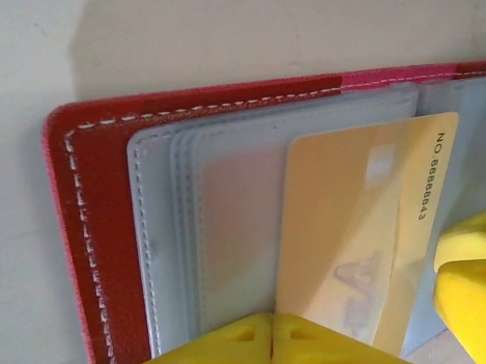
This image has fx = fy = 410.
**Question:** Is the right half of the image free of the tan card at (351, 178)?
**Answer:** No.

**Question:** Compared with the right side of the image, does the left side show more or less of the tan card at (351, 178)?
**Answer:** Less.

